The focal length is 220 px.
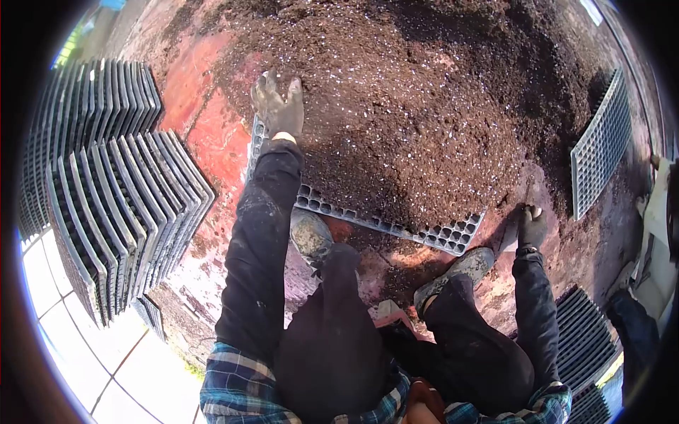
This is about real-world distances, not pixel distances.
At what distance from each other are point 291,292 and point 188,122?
0.60m

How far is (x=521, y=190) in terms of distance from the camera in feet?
1.32

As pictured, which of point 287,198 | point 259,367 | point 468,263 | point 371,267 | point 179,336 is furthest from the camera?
point 179,336

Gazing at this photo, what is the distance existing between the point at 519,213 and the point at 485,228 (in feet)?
0.34

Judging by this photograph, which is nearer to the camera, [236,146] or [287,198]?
[287,198]

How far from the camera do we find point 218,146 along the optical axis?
47.3 cm

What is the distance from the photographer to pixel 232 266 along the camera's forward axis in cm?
23.7

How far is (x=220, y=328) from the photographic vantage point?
0.18m

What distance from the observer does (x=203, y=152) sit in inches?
19.04

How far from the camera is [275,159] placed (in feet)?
1.05

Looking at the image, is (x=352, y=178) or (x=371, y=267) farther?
(x=371, y=267)

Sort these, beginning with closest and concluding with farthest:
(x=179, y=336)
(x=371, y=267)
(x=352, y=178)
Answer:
(x=352, y=178), (x=371, y=267), (x=179, y=336)

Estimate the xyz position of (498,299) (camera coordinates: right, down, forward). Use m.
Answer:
(0.459, 0.271, 0.531)

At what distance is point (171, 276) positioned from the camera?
0.72 metres

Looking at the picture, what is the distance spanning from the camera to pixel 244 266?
234 mm

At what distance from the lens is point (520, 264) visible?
1.130 ft

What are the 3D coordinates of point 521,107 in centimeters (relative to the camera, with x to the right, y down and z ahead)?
(35.9, -22.6, 31.4)

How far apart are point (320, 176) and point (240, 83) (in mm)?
314

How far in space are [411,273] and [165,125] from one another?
89.1cm

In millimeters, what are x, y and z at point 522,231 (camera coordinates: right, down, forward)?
(379, 41, 375)

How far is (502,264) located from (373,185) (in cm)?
43.4

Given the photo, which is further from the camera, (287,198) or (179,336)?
(179,336)

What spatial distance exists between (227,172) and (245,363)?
48.1cm
